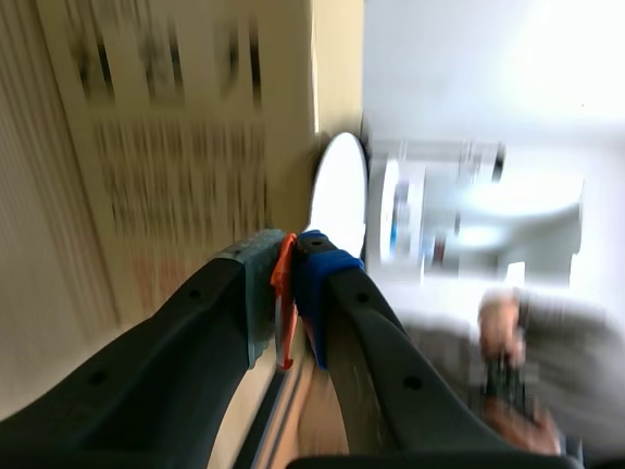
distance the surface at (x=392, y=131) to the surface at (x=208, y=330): 261 centimetres
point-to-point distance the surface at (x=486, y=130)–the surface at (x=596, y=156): 64 centimetres
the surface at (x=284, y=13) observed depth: 13 centimetres
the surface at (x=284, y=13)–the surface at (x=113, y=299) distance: 15 centimetres
